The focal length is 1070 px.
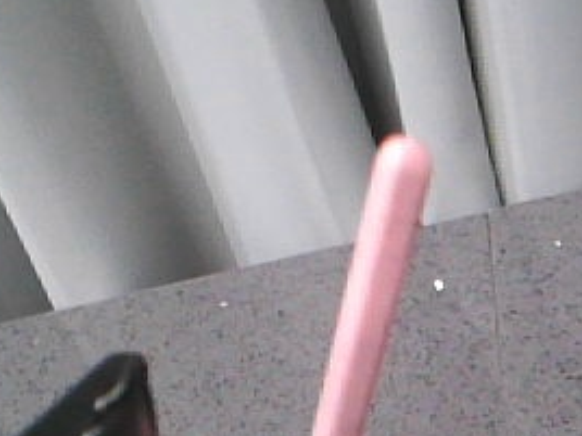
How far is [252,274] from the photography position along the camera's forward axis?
1.779 ft

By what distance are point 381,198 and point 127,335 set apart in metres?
0.395

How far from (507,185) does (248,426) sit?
0.566 ft

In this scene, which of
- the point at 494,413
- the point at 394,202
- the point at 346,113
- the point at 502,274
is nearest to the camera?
the point at 394,202

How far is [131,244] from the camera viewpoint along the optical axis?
57.2 centimetres

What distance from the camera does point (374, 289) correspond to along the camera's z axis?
16.0 cm

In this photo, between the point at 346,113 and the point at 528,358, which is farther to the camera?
the point at 346,113

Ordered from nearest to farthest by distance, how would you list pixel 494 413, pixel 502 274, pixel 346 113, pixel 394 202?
pixel 394 202
pixel 494 413
pixel 502 274
pixel 346 113

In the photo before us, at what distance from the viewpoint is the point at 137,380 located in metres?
0.107

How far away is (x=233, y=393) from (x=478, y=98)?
0.177 meters

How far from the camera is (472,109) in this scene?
499 mm

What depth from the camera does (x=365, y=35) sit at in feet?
1.628

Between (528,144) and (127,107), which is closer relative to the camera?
(528,144)

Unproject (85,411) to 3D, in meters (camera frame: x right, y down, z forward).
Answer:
(-0.018, 0.017, 0.101)

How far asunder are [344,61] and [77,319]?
189 mm

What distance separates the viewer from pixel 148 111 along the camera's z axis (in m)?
0.550

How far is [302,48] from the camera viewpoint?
48.5cm

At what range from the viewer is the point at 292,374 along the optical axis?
1.530 ft

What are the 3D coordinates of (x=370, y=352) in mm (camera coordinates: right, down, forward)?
(12, 21, 166)

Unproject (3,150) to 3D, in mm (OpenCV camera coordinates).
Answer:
(-136, -33, 528)

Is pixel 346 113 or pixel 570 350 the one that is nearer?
pixel 570 350

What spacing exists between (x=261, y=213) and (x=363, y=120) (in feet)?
0.241

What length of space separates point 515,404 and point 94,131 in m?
0.255
